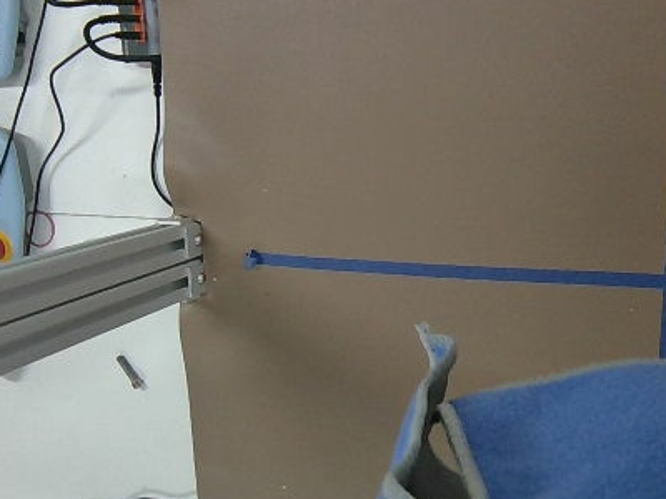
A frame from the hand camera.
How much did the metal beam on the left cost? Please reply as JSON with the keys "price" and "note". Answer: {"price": null, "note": "The photo doesn't show what the beam cost, so I can't tell."}
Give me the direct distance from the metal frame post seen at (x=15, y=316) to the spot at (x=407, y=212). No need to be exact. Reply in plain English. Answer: My estimate is 278 mm.
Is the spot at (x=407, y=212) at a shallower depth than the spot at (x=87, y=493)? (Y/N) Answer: Y.
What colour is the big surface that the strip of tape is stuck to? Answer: Brown
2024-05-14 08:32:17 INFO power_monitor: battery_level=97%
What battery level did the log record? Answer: 97%
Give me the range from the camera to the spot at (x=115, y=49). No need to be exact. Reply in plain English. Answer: Looks like 763 mm.
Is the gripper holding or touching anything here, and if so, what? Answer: No gripper is clearly visible, so I can't tell
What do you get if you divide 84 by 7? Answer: Dividing 84 by 7 gives 12.
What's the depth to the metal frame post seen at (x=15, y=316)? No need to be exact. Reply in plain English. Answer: The depth is 485 mm.
